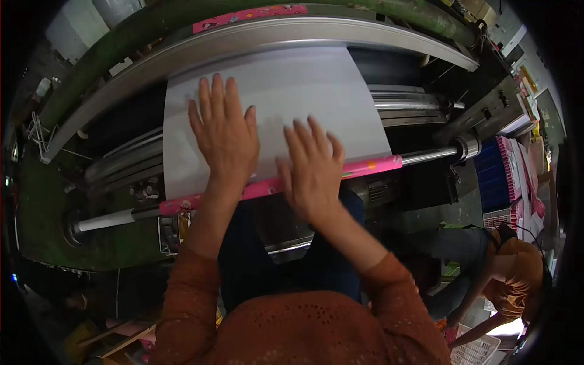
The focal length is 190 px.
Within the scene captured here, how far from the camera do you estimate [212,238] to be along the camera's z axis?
24.6 centimetres

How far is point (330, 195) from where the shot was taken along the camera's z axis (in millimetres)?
255

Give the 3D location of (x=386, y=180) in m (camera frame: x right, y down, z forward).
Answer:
(0.465, -0.024, 0.776)

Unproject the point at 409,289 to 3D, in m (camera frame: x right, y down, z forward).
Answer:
(0.209, 0.175, 0.229)

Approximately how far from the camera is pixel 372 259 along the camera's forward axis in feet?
0.872

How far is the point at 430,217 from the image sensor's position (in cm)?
111.9

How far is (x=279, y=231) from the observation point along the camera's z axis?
0.974m

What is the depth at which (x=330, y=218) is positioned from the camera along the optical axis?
0.859ft

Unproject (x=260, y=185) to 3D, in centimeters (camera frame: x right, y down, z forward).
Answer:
(-4.2, -0.1, 29.5)

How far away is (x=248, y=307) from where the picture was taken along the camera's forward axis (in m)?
0.231

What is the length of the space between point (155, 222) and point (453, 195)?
1293 millimetres

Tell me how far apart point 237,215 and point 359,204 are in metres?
0.346

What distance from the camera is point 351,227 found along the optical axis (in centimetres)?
27.2

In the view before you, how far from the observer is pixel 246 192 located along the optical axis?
0.295 metres

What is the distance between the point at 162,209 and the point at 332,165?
0.302m

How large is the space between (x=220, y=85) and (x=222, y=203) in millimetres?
162

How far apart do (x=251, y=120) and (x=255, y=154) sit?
0.159ft

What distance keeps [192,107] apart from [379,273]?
389 mm
